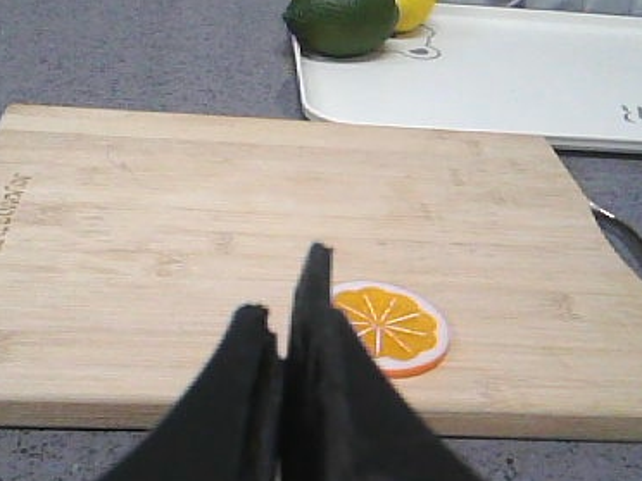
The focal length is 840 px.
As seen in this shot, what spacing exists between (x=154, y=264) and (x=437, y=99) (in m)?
0.30

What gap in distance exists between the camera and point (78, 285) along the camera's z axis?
1.178 ft

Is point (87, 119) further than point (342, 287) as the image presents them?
Yes

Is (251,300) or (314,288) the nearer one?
(314,288)

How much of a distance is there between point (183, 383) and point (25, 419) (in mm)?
58

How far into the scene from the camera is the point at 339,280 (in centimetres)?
38.3

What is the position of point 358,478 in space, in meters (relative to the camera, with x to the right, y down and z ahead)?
(0.003, 0.021, 0.077)

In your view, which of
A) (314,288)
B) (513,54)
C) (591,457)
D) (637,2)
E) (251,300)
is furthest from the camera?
(637,2)

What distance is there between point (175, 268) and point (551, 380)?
0.541 ft

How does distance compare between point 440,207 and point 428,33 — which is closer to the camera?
point 440,207

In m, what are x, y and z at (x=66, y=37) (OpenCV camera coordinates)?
(-0.197, -0.158, 0.642)

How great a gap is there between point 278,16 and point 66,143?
0.33 meters

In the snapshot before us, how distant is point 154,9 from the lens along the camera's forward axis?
717mm

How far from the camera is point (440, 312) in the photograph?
369mm

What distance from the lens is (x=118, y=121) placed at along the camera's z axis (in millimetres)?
490

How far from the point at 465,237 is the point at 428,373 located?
0.346 feet

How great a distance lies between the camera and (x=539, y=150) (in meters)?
0.52

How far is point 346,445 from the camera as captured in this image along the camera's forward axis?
0.274 ft

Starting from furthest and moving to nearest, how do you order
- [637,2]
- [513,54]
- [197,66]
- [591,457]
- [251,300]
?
1. [637,2]
2. [513,54]
3. [197,66]
4. [251,300]
5. [591,457]

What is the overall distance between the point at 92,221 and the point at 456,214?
183mm

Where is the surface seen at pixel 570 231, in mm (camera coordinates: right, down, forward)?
(128, -5, 439)

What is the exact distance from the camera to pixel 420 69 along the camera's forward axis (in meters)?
0.65

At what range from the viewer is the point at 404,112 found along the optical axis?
0.58 meters
